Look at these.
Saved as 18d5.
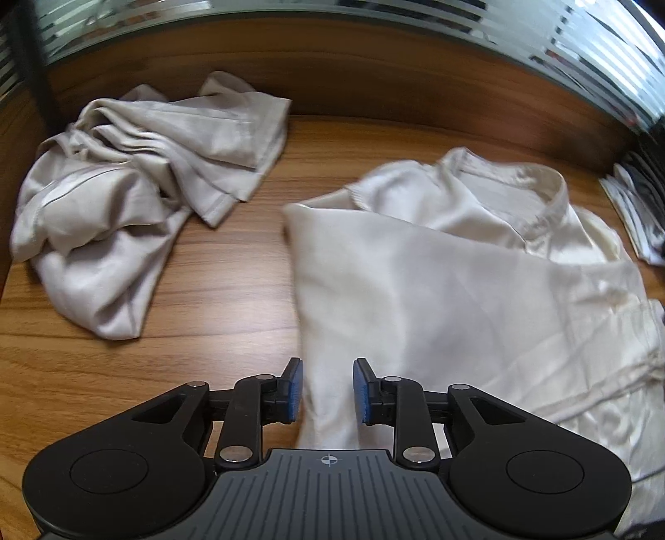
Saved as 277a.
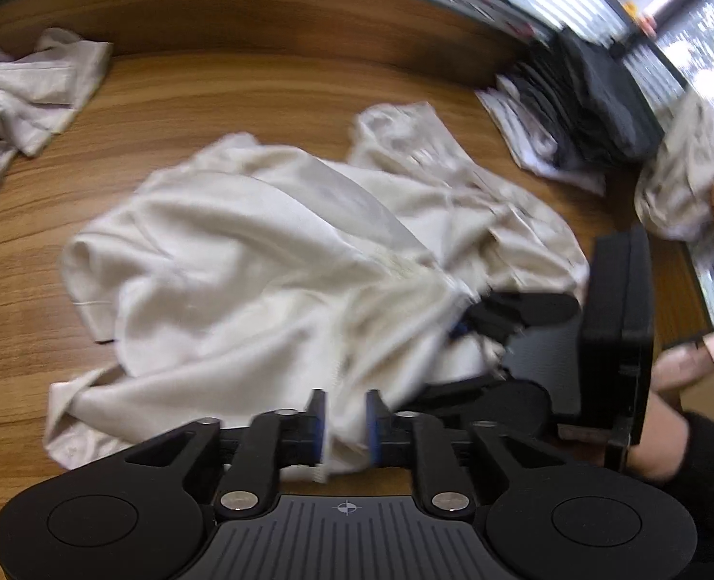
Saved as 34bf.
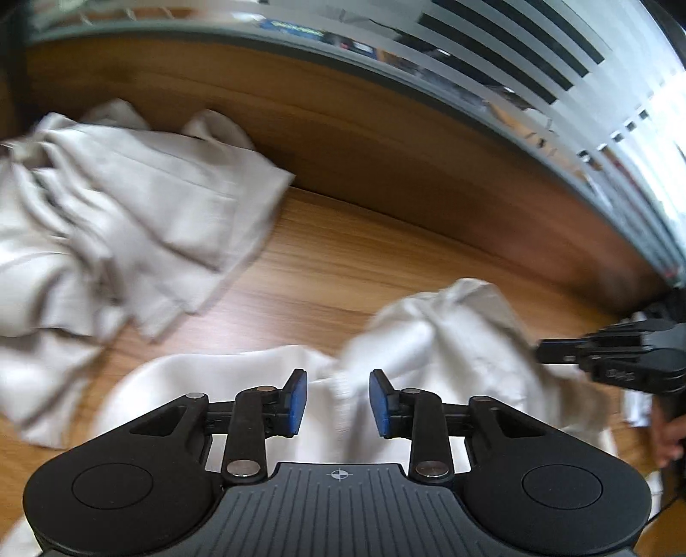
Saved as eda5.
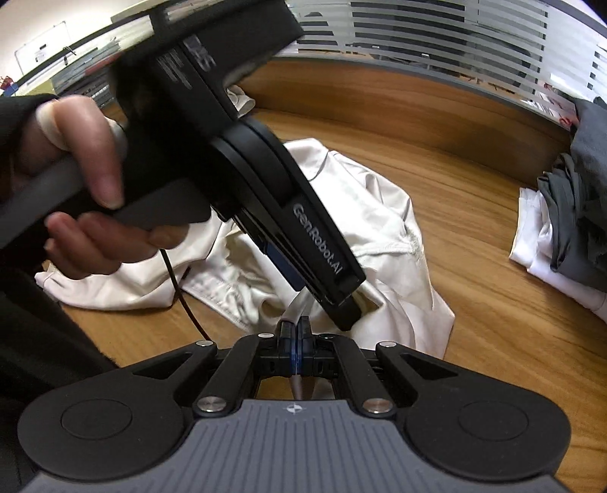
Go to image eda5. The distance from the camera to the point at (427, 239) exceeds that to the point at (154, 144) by 23 centimetres.
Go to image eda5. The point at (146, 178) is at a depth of 11 centimetres.
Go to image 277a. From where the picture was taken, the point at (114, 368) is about 20 centimetres away.
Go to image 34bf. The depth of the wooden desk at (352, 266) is 28 centimetres.
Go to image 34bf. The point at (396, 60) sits 18 centimetres from the camera.
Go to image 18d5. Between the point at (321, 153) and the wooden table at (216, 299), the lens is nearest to the wooden table at (216, 299).
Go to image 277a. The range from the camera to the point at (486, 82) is 56 centimetres.
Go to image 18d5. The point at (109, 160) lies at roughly 20 centimetres from the camera.
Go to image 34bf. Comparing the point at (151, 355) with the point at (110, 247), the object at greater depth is the point at (151, 355).
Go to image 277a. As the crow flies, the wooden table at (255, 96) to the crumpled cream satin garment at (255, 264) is 23 centimetres.
